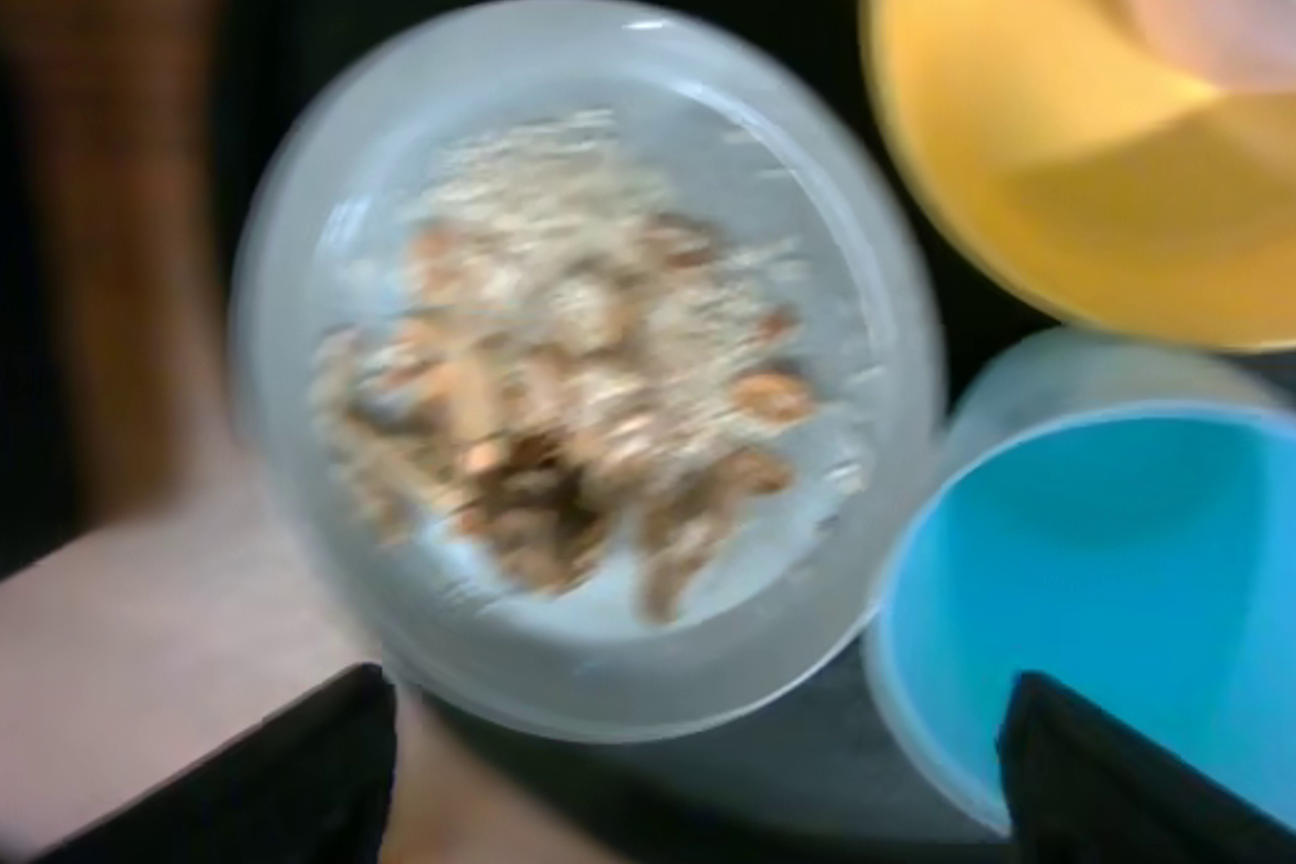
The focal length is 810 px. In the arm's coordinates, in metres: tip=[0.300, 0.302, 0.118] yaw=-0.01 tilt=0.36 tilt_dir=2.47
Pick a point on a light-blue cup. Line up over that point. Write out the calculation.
Light-blue cup: at (1169, 550)
Going straight down, the gripper lands at: (829, 461)
Error right in the picture: about 0.077 m
Error up in the picture: about -0.013 m
Picture right, in the arm's axes = (cos(yaw), sin(yaw)) = (cos(-0.01), sin(-0.01)) = (1.000, -0.010)
Picture up, in the arm's axes = (-sin(yaw), cos(yaw)) = (0.010, 1.000)
Move = error right * picture right + error up * picture up = 0.077 * (1.000, -0.010) + (-0.013) * (0.010, 1.000) = (0.077, -0.014) m
New position = tip + move = (0.300, 0.302) + (0.077, -0.014) = (0.377, 0.288) m
Length of the move = sqrt(0.077^2 + (-0.014)^2) = 0.078 m
Already lined up (within 0.02 m)? 0.078 >= 0.02, so no
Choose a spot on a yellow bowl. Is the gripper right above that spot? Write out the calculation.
Yellow bowl: at (1187, 213)
Going straight down, the gripper lands at: (829, 461)
Error right in the picture: about 0.073 m
Error up in the picture: about 0.060 m
Picture right, in the arm's axes = (cos(yaw), sin(yaw)) = (cos(-0.01), sin(-0.01)) = (1.000, -0.010)
Picture up, in the arm's axes = (-sin(yaw), cos(yaw)) = (0.010, 1.000)
Move = error right * picture right + error up * picture up = 0.073 * (1.000, -0.010) + 0.060 * (0.010, 1.000) = (0.074, 0.059) m
New position = tip + move = (0.300, 0.302) + (0.074, 0.059) = (0.374, 0.361) m
Length of the move = sqrt(0.074^2 + 0.059^2) = 0.095 m
Lined up (within 0.02 m)? 0.095 >= 0.02, so no
